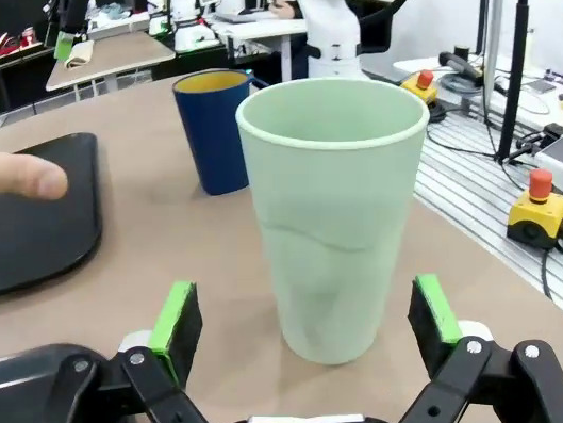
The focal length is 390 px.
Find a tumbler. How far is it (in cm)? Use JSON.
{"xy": [332, 227], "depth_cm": 15.8}
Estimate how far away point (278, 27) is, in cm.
196.9
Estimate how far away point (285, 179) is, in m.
0.15
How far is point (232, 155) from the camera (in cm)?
38.5
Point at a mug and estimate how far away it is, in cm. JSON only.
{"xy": [215, 136], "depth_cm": 36.6}
